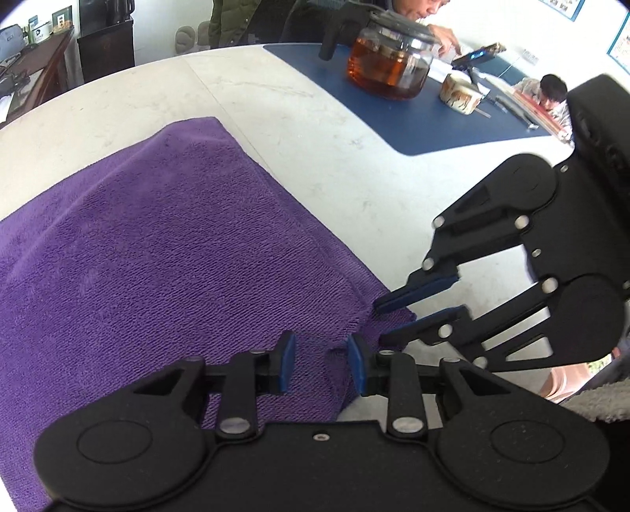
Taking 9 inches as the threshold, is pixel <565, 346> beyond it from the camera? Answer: No
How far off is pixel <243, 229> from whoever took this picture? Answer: I'd estimate 8.3 inches.
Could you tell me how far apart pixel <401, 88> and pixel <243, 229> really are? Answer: It comes to 13.9 inches.
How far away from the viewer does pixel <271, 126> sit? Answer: Depth: 11.1 inches.
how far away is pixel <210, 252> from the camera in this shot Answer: Maybe 7.7 inches.
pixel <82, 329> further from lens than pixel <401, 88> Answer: No
